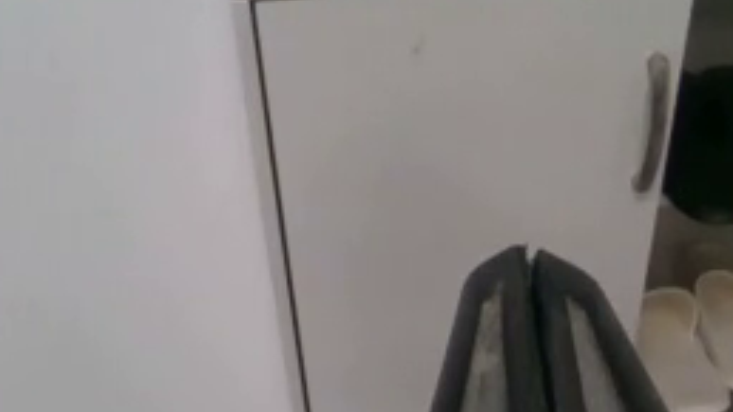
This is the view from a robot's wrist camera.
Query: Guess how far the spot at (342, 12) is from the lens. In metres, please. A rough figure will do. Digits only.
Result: 0.48
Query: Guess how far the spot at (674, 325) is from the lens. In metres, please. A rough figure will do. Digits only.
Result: 0.81
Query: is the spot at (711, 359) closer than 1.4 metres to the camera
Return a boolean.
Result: True
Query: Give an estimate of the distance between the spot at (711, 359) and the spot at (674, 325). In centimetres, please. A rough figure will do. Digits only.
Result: 4
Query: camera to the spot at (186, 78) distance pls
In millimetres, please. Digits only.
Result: 782
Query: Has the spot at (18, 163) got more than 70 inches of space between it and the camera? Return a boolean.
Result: False
